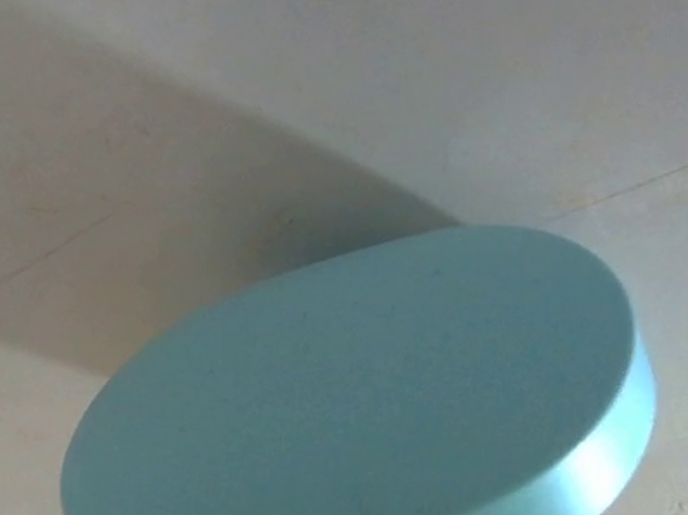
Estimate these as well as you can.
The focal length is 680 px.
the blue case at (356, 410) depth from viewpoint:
58 mm.
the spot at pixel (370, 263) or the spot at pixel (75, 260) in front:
The spot at pixel (370, 263).
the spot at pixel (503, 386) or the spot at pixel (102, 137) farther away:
The spot at pixel (102, 137).
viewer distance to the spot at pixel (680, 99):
84 mm.
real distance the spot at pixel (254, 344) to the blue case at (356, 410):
18 mm.
